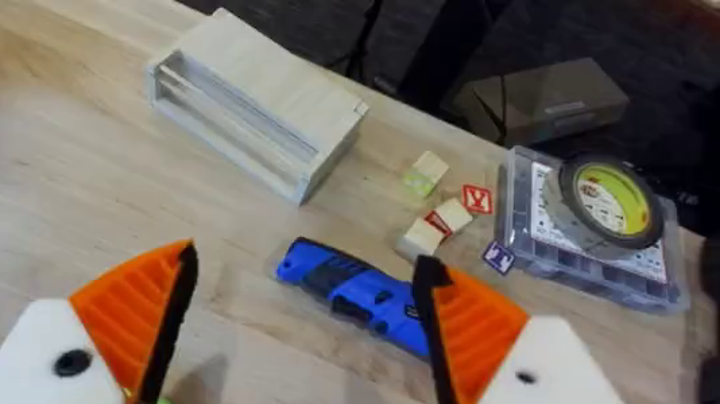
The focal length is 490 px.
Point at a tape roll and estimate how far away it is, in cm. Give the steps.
Position in the image: (592, 217)
Edges: (576, 157), (628, 251)
Apparent span = sqrt((628 - 576)^2 + (251 - 157)^2) = 107 px
Real span: about 10.3 cm
Distance = focal length * real span / apparent span = 490 * 10.3 / 107 = 47.2 cm
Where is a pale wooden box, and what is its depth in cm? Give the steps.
Position in the image: (255, 100)
Edges: (217, 150), (287, 51)
Apparent span = sqrt((287 - 217)^2 + (150 - 51)^2) = 121 px
Real span: about 12.0 cm
Distance = focal length * real span / apparent span = 490 * 12.0 / 121 = 48.6 cm
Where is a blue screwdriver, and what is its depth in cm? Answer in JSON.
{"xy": [356, 295], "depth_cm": 40.5}
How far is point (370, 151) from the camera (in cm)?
52.3
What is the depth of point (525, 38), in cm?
214.6
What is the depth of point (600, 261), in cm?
47.7
